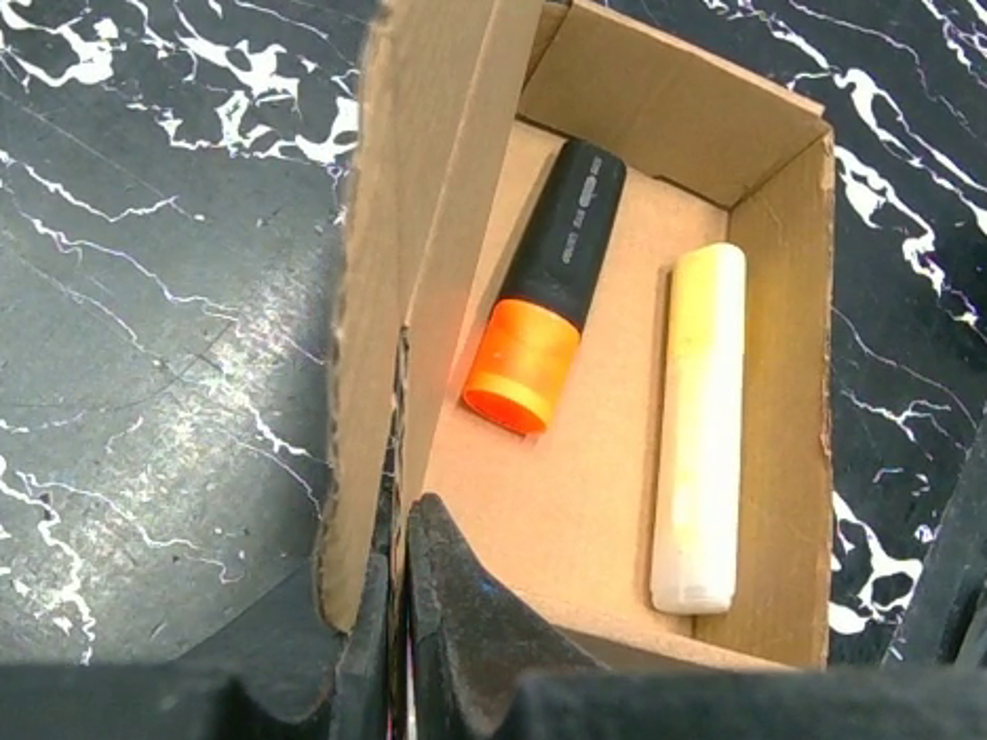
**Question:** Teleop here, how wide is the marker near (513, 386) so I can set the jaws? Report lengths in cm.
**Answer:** 2.6 cm

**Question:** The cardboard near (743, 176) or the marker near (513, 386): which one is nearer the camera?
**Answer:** the marker

